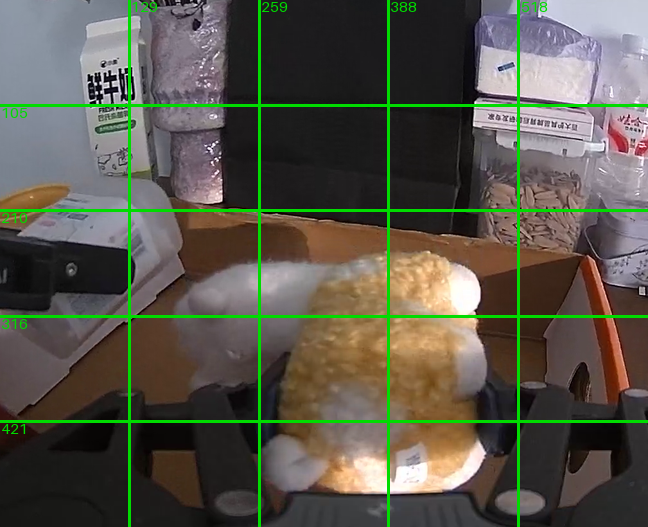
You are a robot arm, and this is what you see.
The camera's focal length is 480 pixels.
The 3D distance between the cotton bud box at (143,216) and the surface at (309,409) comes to 5 in.
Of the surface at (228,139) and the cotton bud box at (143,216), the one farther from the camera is the surface at (228,139).
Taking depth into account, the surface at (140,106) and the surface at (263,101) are 6 in apart.
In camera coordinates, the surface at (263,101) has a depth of 19 in.
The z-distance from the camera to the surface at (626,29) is 15 in.
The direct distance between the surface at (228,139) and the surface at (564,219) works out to 14 in.
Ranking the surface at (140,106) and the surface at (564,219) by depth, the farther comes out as the surface at (140,106).
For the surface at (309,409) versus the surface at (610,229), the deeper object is the surface at (610,229).
